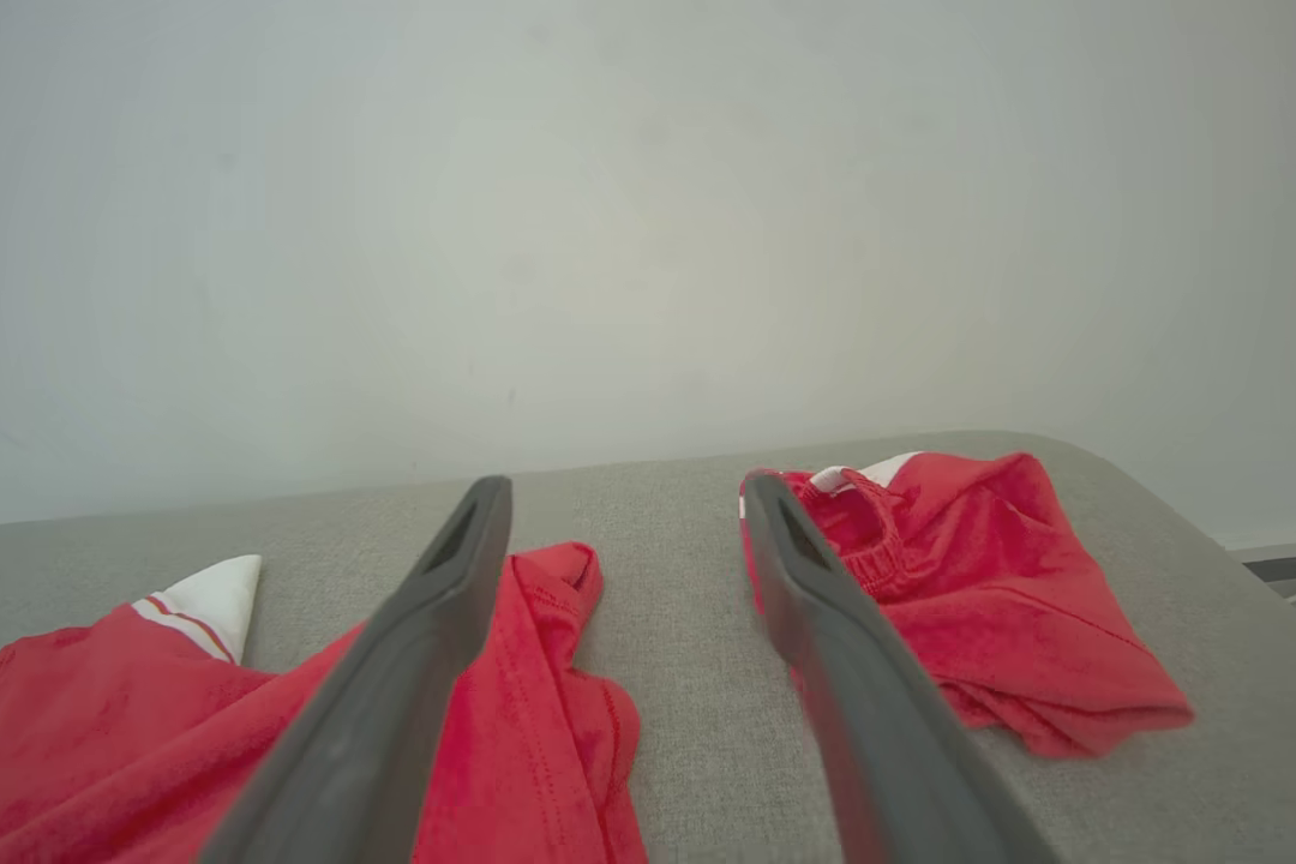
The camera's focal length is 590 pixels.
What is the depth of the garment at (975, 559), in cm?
24.2
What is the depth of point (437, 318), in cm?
52.8
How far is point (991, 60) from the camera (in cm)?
42.9
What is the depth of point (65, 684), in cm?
26.7
